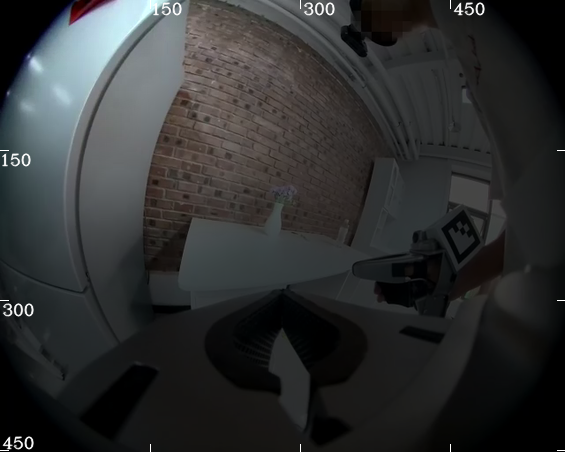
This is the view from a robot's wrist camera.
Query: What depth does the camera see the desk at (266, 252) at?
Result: ~0.552 m
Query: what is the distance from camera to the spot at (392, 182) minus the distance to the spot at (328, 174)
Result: ~0.261 m
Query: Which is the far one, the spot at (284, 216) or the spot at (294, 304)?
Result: The spot at (284, 216)
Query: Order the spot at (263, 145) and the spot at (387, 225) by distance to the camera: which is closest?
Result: The spot at (263, 145)
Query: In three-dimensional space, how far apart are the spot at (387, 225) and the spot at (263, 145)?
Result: ~2.452 m
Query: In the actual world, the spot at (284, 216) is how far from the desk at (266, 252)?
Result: ~0.543 m
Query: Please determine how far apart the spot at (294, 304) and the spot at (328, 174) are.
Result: ~1.292 m
